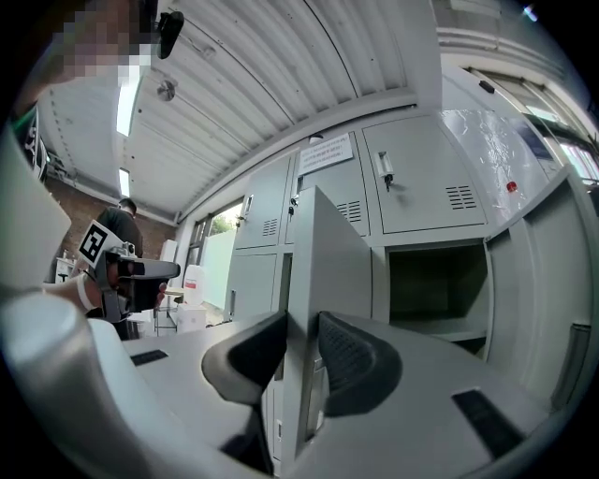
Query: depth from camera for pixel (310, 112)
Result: approximately 46.6 inches
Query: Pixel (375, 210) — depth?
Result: approximately 13.0 inches
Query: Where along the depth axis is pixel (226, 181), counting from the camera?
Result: approximately 80.7 inches
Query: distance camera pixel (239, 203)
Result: approximately 93.8 inches
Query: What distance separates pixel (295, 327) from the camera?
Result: approximately 4.0 inches
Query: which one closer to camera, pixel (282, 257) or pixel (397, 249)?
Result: pixel (397, 249)
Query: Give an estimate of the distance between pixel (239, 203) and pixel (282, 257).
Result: approximately 91.8 inches
